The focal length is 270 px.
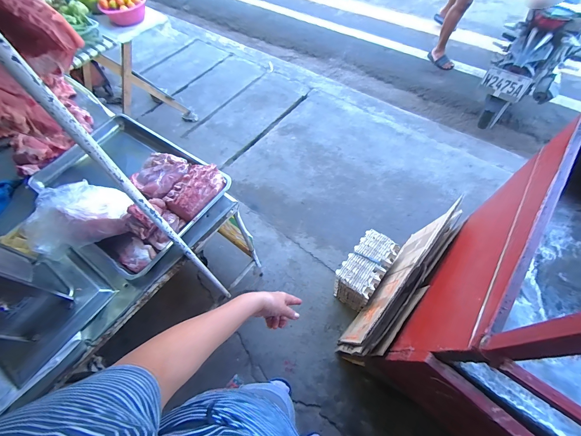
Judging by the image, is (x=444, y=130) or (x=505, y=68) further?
(x=444, y=130)

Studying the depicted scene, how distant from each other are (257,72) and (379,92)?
3.534ft

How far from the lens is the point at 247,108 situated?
2174mm

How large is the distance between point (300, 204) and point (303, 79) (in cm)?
128.7

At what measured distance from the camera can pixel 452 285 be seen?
656 mm

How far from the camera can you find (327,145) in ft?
6.12

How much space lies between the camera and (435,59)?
2.31 m

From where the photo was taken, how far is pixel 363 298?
111.1 centimetres

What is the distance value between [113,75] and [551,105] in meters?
3.25

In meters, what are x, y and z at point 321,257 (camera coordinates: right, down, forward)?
(0.171, 0.217, 1.514)

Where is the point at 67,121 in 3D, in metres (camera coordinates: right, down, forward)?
(-0.296, -0.128, 0.361)

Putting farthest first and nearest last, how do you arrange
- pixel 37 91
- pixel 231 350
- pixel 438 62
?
pixel 438 62, pixel 231 350, pixel 37 91

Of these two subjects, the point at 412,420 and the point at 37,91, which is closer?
the point at 37,91

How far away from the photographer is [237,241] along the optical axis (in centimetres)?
128.1

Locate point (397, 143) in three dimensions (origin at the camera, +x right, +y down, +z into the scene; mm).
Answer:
(750, -526, 1910)

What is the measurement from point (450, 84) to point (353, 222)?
1.59 metres

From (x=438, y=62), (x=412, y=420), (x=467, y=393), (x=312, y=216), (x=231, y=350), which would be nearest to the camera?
(x=467, y=393)

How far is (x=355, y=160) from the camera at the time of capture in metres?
1.81

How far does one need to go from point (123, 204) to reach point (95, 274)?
0.20 m

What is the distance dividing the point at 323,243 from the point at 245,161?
0.85 m

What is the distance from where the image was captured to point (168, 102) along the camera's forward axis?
6.337 ft

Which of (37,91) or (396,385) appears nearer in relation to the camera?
(37,91)

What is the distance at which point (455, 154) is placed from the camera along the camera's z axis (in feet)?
5.99
